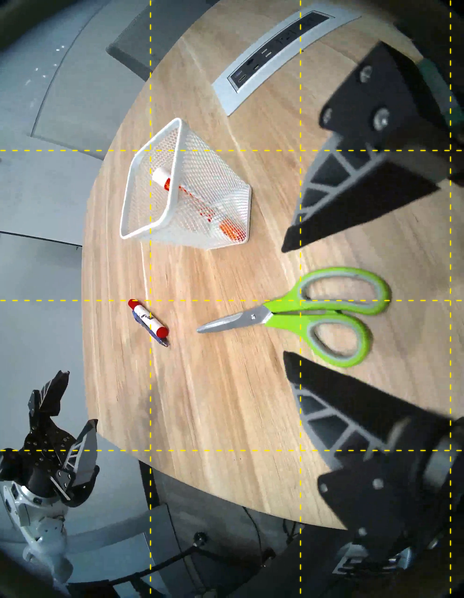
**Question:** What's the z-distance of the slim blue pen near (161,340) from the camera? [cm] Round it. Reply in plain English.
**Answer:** 35 centimeters, roughly.

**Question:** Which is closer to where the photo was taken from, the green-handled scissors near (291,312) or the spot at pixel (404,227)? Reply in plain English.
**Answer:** The spot at pixel (404,227), it seems.

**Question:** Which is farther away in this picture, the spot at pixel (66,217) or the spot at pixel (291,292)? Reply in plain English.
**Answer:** It would be the spot at pixel (66,217).

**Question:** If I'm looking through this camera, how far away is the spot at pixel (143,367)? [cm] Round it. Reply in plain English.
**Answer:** Maybe 40 centimeters.

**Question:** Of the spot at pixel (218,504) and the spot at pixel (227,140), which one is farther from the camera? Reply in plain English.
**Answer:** the spot at pixel (218,504)

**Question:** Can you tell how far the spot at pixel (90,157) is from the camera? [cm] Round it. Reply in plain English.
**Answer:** Maybe 220 centimeters.

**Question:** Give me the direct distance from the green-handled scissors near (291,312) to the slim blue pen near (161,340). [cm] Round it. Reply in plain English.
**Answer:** That's roughly 22 centimeters.

